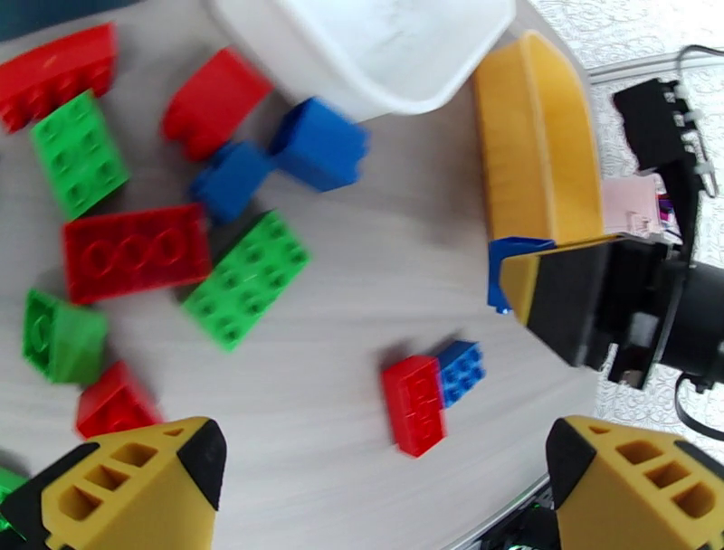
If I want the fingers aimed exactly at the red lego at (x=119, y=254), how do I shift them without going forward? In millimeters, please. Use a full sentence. Lining up the fingers on the red lego at (x=119, y=254) means moving them 102 mm left and 31 mm up.
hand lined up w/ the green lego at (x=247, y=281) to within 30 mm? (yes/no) No.
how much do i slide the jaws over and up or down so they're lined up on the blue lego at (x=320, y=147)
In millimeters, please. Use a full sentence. The end effector points straight at the blue lego at (x=320, y=147) after shifting 27 mm left and 54 mm up.
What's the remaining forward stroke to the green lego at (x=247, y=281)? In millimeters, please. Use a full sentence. The forward distance from the fingertips along the tool axis to the green lego at (x=247, y=281) is 84 mm.
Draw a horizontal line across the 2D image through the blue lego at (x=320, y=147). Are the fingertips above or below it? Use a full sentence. In the 2D image, the fingertips are below the blue lego at (x=320, y=147).
